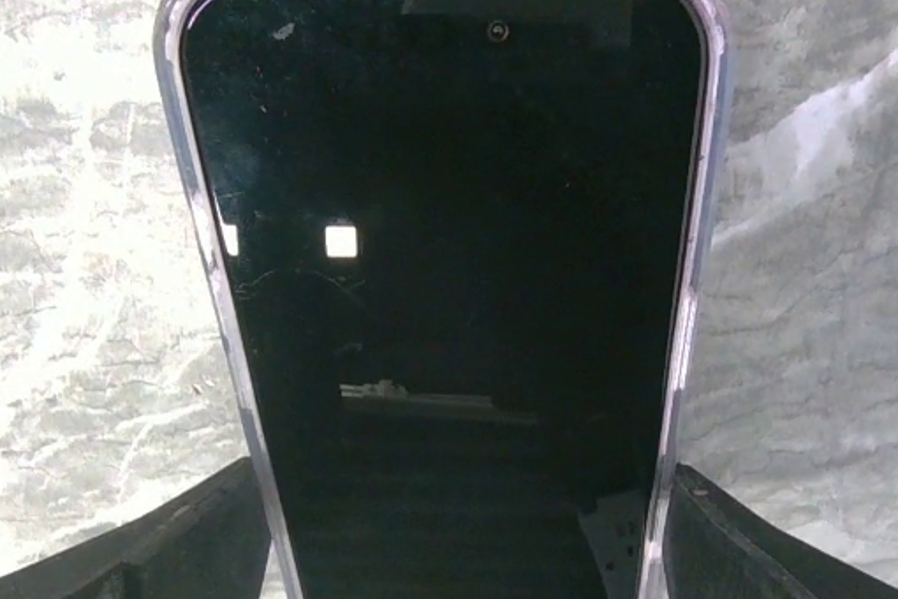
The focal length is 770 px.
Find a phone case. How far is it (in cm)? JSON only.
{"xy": [176, 2], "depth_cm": 9.6}
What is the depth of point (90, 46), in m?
0.11
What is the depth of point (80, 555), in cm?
9.6
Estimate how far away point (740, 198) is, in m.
0.12
